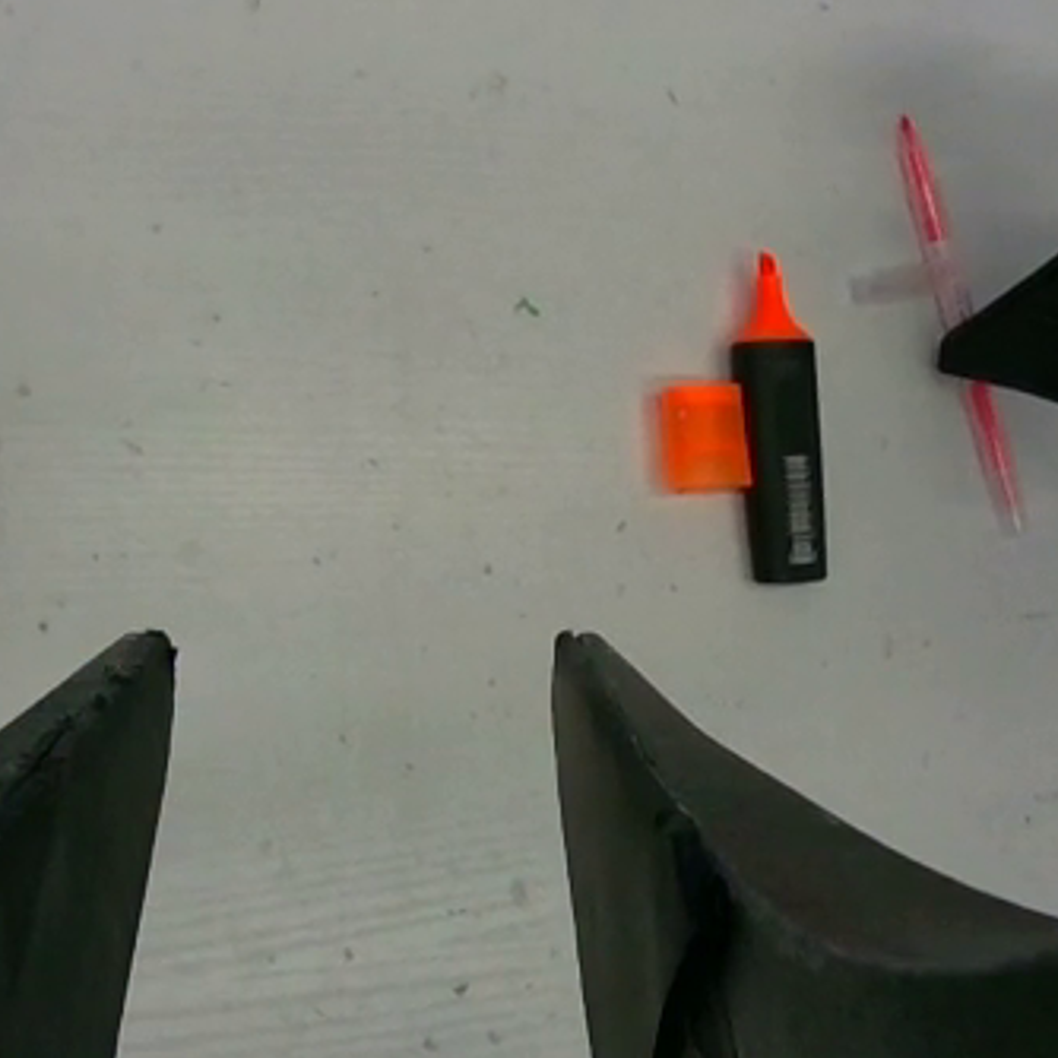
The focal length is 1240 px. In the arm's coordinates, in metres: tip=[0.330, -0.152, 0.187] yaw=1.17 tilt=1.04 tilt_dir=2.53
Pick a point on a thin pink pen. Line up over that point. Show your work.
Thin pink pen: at (923, 191)
Going straight down, the gripper lands at: (176, 656)
Offset right in the picture ≈ 0.242 m
Offset up in the picture ≈ 0.154 m
Picture right, in the arm's axes = (cos(yaw), sin(yaw)) = (cos(1.17), sin(1.17)) = (0.390, 0.921)
Picture up, in the arm's axes = (-sin(yaw), cos(yaw)) = (-0.921, 0.390)
Move = offset right × picture right + offset up × picture up = 0.242 × (0.390, 0.921) + 0.154 × (-0.921, 0.390) = (-0.047, 0.283) m
Target = tip + move = (0.330, -0.152) + (-0.047, 0.283) = (0.283, 0.131) m
Distance to move = √((-0.047)² + 0.283²) = 0.287 m
Lined up already (within 0.02 m)? 0.287 ≥ 0.02, so no
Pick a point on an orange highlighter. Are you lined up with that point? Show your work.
Orange highlighter: at (749, 435)
Going straight down, the gripper lands at: (176, 656)
Offset right in the picture ≈ 0.165 m
Offset up in the picture ≈ 0.064 m
Picture right, in the arm's axes = (cos(yaw), sin(yaw)) = (cos(1.17), sin(1.17)) = (0.390, 0.921)
Picture up, in the arm's axes = (-sin(yaw), cos(yaw)) = (-0.921, 0.390)
Move = offset right × picture right + offset up × picture up = 0.165 × (0.390, 0.921) + 0.064 × (-0.921, 0.390) = (0.005, 0.177) m
Target = tip + move = (0.330, -0.152) + (0.005, 0.177) = (0.335, 0.025) m
Distance to move = √(0.005² + 0.177²) = 0.177 m
Lined up (within 0.02 m)? 0.177 ≥ 0.02, so no
